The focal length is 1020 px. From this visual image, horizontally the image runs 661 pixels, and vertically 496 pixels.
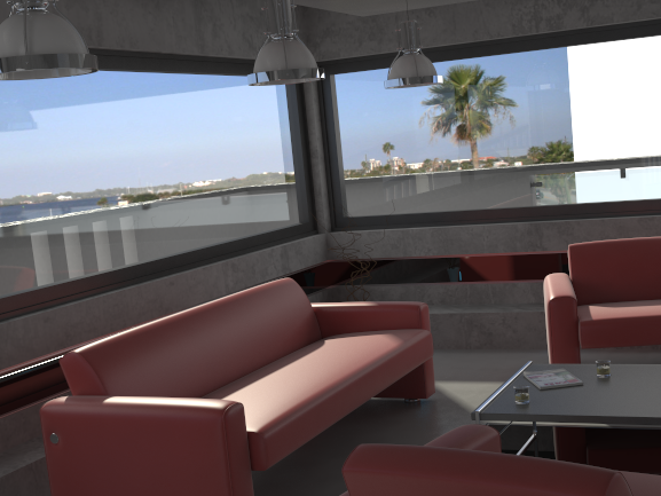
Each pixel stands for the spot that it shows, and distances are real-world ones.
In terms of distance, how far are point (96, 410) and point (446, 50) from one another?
16.1 ft

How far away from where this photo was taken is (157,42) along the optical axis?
22.6 feet

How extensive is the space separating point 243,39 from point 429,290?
102 inches

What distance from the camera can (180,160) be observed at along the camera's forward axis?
24.0 ft

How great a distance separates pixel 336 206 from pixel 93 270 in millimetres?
3140

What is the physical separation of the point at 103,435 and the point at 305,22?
5.09m

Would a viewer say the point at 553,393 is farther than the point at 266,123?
No

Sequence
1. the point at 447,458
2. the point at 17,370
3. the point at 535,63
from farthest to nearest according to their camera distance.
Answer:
the point at 535,63 > the point at 17,370 > the point at 447,458

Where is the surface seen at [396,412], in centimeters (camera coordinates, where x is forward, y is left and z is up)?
(650, -43, -106)

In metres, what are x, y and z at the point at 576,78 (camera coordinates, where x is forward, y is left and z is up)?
(8.09, -1.97, 1.36)

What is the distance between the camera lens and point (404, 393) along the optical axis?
263 inches

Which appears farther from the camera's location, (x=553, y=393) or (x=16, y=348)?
(x=16, y=348)

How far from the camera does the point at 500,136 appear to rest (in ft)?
27.6

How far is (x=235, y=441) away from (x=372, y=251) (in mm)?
4551

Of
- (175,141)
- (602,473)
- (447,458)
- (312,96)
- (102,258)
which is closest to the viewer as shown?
(602,473)

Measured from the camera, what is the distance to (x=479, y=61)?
842 centimetres

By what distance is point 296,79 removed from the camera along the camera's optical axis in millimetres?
5321

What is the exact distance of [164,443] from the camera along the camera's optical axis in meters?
4.53

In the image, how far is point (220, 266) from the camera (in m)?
7.45

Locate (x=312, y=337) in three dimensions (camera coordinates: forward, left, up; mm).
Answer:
(6743, 120, -594)

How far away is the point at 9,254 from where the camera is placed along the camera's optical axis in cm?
577

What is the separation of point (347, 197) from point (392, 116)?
839mm

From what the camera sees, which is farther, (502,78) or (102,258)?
(502,78)
